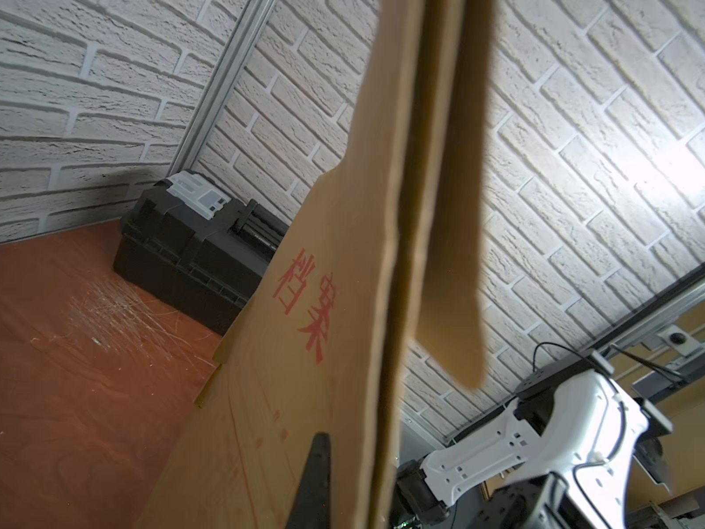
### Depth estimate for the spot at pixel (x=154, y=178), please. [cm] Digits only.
67.0

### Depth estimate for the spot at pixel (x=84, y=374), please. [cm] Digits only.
37.7

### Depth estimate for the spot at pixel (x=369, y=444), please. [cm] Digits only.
6.9

